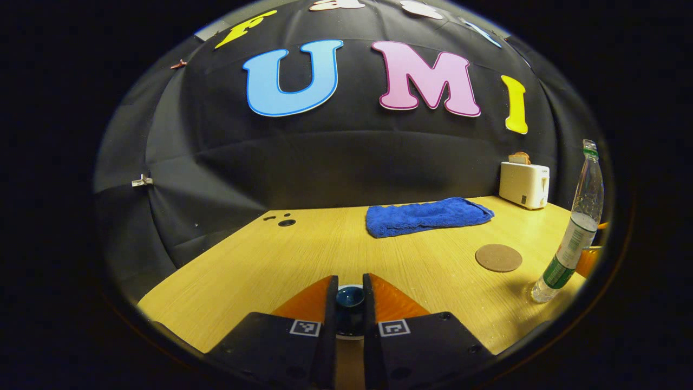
What depth would a depth sensor at the camera report for the point at 279,168 in millimeters? Tell me briefly. -> About 513 millimetres.
Now determine: the point at 364,168 or the point at 322,111, which is farther from the camera? Answer in a sentence. -> The point at 364,168 is further away.
What depth would a depth sensor at the camera report for the point at 462,114 in millimeters? Tell me briefly. -> Roughly 387 millimetres from the viewpoint.
Is the point at 390,220 more remote from the camera than the point at 249,197? Write 1 for yes and 0 for no. -> 0
How far back from the lens is the point at 237,252 in millimeters? Tell me briefly. -> Roughly 316 millimetres from the viewpoint.
How far would I have to move to get from the point at 364,168 to the point at 279,168 in a straight line in millimeters? Answer in a sentence. -> That's roughly 267 millimetres.
